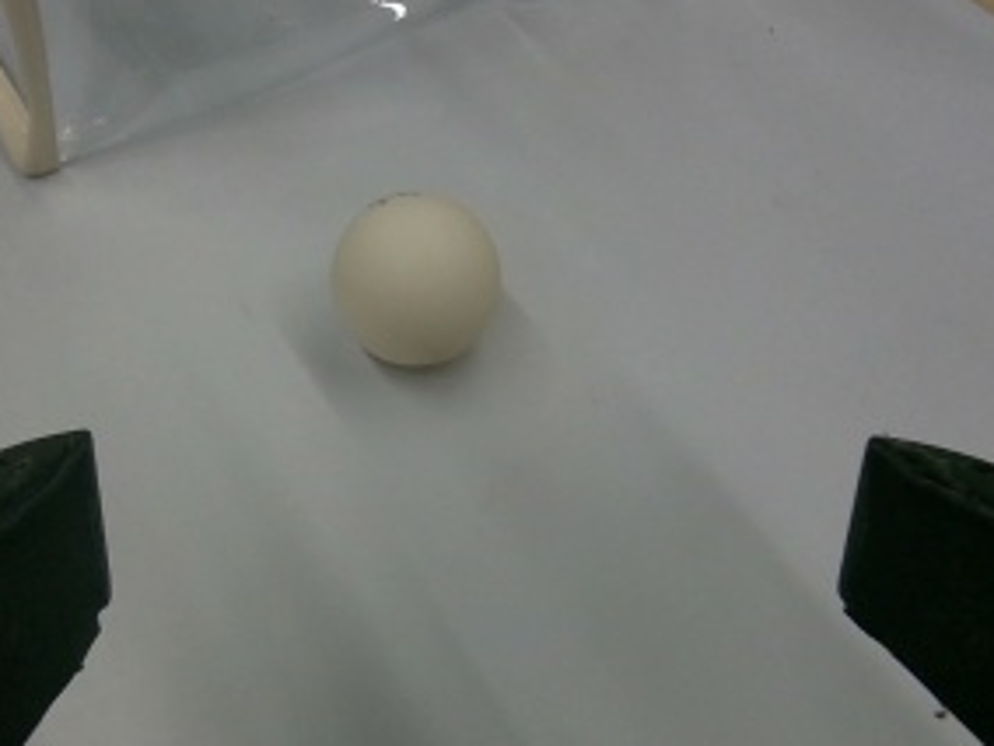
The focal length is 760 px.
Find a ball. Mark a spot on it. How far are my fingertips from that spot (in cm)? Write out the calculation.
Where the fingertips would meet: at (468, 456), depth: about 11.2 cm
Ball: at (414, 274), depth: about 16.2 cm
Forward = object depth - fingertip depth = 16.2 - 11.2 = 5.0 cm
Right of the fingertips: about -0.7 cm
Down from the fingertips: about -3.6 cm
Straight-line distance = sqrt(forward^2 + right^2 + down^2) = sqrt(5.0^2 + (-0.7)^2 + (-3.6)^2) = 6.2 cm
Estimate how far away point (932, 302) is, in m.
0.209
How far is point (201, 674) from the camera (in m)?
0.151
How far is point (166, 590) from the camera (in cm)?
15.9
